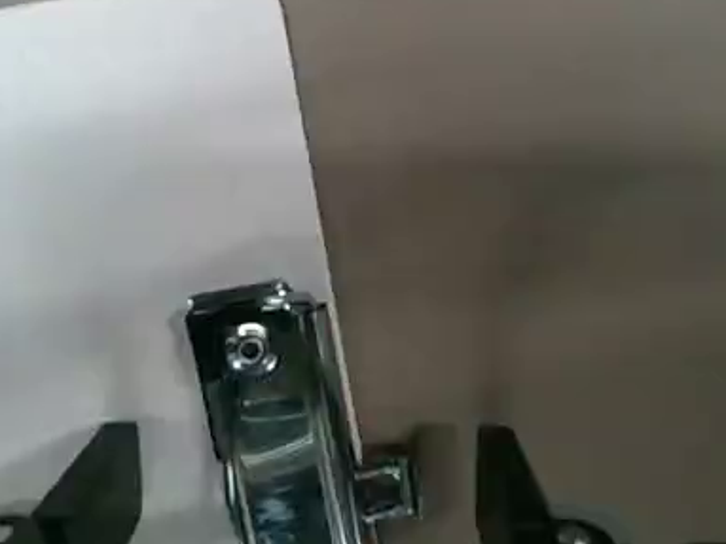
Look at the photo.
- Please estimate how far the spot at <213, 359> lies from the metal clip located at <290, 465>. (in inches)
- 1.1 inches.
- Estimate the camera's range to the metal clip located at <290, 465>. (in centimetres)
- 15.1 centimetres.
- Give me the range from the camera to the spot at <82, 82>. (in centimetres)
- 14.1 centimetres.
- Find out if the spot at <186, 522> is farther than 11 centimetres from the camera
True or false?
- True.
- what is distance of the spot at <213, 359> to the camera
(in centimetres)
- 14.6 centimetres.
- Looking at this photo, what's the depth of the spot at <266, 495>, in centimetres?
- 15.2 centimetres.
